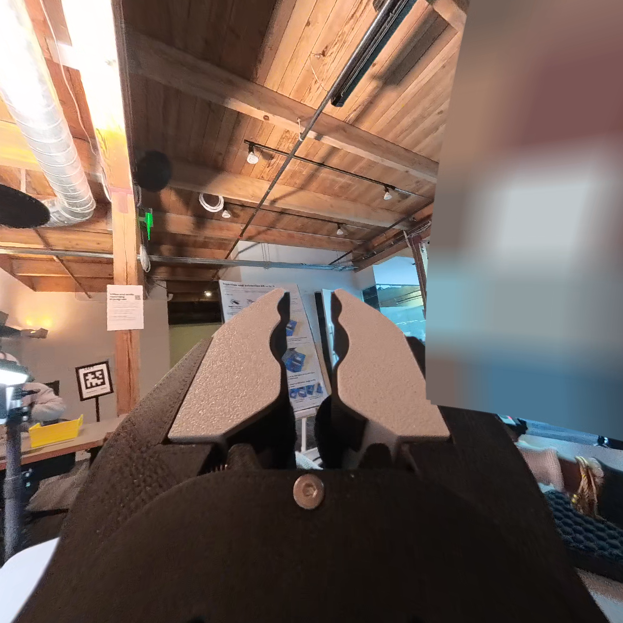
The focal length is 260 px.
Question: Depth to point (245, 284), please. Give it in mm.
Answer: 866 mm

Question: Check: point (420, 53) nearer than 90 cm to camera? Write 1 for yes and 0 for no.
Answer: 0

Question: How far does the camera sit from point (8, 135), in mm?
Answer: 2323 mm

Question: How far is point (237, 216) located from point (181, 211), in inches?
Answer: 33.4 in

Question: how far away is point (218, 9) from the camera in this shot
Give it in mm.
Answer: 1812 mm

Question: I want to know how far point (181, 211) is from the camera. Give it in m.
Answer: 4.070 m

